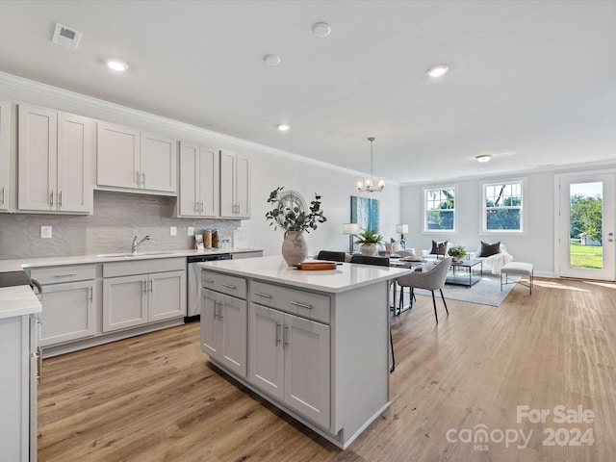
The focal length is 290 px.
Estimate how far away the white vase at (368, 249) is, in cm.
461.3
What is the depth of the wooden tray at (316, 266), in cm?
215.2
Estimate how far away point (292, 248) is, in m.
2.23
